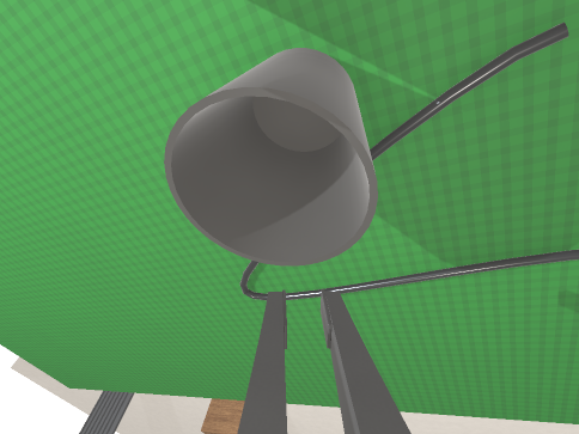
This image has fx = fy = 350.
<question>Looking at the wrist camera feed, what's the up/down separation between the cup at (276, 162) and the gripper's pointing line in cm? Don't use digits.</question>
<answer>Three centimetres up</answer>
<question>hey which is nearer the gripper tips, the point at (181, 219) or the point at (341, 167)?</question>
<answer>The point at (341, 167)</answer>
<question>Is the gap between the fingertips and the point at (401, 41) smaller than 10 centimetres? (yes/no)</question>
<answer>No</answer>
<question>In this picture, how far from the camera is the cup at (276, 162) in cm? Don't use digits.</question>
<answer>Twenty-one centimetres</answer>
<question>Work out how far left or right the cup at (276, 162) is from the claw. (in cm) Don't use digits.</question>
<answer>One centimetre left</answer>
